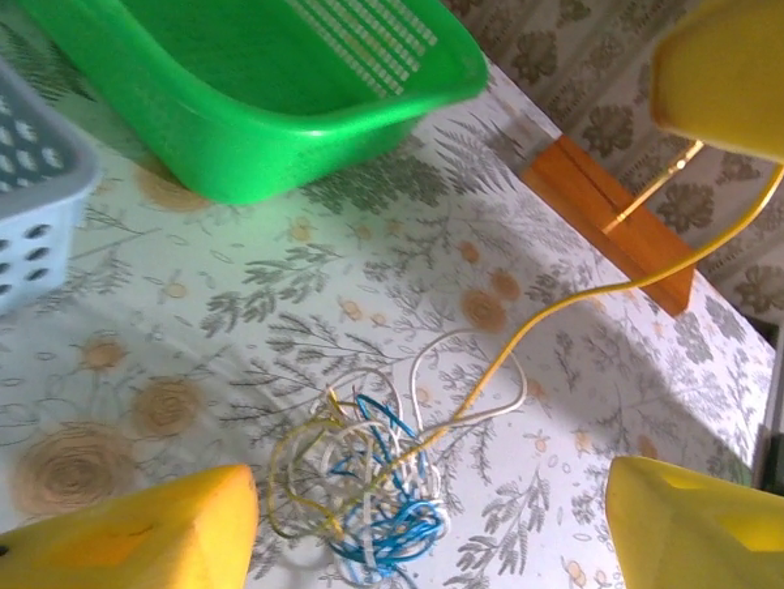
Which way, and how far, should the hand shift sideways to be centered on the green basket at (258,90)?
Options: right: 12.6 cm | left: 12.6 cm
left: 12.6 cm

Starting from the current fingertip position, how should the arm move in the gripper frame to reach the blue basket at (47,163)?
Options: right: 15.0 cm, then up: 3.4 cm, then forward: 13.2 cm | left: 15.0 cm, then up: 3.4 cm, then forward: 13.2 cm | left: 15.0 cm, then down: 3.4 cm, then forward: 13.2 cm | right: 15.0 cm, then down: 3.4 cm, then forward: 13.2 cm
left: 15.0 cm, then up: 3.4 cm, then forward: 13.2 cm

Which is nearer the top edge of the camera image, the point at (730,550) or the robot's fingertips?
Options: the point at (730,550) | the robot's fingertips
the robot's fingertips

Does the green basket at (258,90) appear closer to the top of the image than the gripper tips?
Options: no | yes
yes

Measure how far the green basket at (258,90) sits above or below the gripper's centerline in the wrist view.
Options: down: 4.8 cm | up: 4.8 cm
up: 4.8 cm

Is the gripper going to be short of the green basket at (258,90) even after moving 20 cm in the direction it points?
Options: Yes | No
Yes

